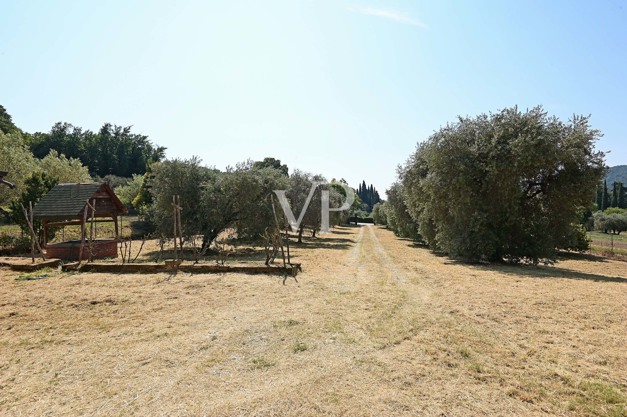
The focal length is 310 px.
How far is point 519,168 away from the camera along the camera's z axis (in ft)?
45.1

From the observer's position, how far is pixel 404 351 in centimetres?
477

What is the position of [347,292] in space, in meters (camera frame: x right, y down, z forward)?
(0.92, 2.30, 8.54)

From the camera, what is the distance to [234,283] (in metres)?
9.31

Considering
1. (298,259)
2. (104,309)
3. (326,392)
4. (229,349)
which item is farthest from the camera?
(298,259)

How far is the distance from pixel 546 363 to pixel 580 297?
4957mm

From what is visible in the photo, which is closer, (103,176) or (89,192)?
(89,192)

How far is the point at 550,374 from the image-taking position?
406 cm

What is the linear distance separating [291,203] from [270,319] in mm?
21693

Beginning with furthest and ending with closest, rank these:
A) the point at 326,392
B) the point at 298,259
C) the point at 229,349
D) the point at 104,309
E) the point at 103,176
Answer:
the point at 103,176
the point at 298,259
the point at 104,309
the point at 229,349
the point at 326,392

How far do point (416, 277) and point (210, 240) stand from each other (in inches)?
446

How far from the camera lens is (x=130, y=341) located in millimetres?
5125

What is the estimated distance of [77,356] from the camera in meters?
4.60

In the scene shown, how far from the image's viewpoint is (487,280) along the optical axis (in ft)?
34.2

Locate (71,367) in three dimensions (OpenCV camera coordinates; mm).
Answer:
(-3307, 2173, 4277)

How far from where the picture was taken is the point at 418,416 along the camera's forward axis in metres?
3.22

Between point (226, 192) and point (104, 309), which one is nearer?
point (104, 309)

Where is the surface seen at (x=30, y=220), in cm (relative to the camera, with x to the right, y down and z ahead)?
(-1212, 53, 1342)

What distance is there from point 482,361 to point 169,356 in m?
4.48

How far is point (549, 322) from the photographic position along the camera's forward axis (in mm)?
6023

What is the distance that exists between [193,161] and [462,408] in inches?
710

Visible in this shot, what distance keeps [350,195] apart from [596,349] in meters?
60.6

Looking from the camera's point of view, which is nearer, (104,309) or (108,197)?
(104,309)
